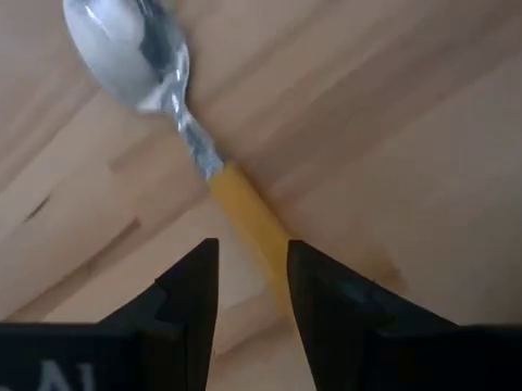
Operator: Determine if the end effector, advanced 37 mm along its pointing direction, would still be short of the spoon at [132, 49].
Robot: Yes
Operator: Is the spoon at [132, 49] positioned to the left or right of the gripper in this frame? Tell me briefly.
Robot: Left, that's it.
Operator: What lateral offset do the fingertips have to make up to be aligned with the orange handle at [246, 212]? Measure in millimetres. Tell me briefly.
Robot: Something like 3 mm to the left.
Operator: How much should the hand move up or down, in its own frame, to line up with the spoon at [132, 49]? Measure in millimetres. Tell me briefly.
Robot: Move 63 mm up.
